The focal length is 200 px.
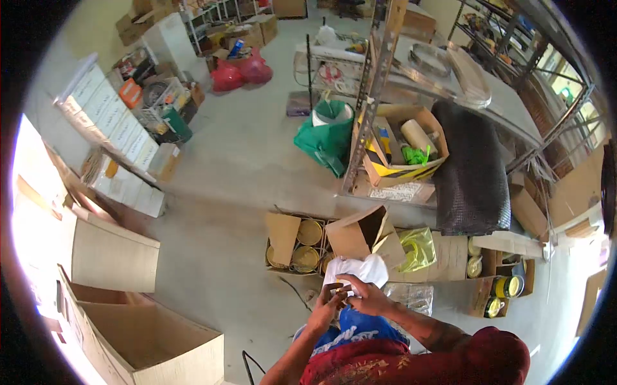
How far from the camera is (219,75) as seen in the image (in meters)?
1.568

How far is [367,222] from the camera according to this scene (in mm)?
994

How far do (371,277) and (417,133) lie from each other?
0.672m

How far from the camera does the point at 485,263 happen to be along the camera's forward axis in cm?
99.9

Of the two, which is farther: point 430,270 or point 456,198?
point 430,270

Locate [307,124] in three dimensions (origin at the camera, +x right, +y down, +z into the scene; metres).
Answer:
(-0.056, -0.398, 1.155)

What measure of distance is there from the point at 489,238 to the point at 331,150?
4.575ft

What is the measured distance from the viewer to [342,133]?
113.0 centimetres

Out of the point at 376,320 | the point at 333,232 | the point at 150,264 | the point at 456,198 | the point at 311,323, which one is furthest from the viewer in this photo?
the point at 150,264

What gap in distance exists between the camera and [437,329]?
30.7cm

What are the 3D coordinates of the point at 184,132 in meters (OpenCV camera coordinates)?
(-1.156, -0.503, 1.396)

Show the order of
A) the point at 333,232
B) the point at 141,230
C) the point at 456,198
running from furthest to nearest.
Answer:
1. the point at 141,230
2. the point at 333,232
3. the point at 456,198

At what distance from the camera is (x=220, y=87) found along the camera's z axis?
155.8cm

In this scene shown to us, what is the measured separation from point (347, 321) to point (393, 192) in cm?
80.4

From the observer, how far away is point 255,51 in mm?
1639

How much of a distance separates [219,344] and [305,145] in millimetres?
1457

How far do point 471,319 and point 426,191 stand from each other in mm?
1108

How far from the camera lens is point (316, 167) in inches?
52.93

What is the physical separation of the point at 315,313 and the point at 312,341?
73mm

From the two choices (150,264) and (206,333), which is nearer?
(206,333)

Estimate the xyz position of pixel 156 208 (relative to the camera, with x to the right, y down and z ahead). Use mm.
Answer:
(-1519, 181, 1411)

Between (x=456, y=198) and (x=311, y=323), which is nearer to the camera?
(x=311, y=323)

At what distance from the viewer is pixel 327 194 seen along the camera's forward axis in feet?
4.240
